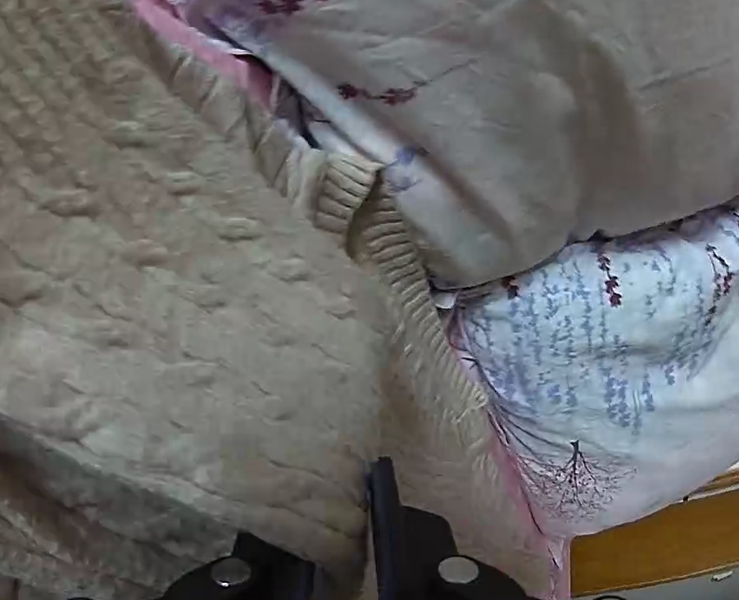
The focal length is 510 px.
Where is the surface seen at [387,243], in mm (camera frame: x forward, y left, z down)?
(242, -9, -27)

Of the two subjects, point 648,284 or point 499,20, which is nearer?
point 499,20

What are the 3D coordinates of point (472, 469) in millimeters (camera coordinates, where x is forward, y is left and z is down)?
(303, -66, 106)

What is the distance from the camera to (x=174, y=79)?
146mm

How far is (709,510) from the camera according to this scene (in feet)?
4.438

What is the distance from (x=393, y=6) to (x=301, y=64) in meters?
0.048

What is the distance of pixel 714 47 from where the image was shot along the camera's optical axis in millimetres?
160

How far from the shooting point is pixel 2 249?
0.253 feet

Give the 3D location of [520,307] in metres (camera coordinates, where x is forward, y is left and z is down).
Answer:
(0.300, -0.093, 0.004)

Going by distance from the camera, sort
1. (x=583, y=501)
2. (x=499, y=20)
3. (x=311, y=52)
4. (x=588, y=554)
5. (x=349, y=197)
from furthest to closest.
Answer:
1. (x=588, y=554)
2. (x=583, y=501)
3. (x=349, y=197)
4. (x=311, y=52)
5. (x=499, y=20)

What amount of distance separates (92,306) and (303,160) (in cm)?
12.5

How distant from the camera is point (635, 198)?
0.249m

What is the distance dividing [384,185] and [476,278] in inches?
3.50

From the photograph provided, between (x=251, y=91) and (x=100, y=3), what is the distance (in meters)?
0.085

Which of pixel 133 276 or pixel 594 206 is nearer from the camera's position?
pixel 133 276

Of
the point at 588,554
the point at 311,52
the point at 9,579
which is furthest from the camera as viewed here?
the point at 588,554

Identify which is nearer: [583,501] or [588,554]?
[583,501]

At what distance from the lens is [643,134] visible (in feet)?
0.643

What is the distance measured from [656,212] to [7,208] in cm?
30.5

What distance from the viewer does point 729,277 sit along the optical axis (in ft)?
0.904

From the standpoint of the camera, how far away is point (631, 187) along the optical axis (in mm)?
237

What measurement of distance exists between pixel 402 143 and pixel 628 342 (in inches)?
8.01

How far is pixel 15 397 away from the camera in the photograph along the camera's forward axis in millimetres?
73
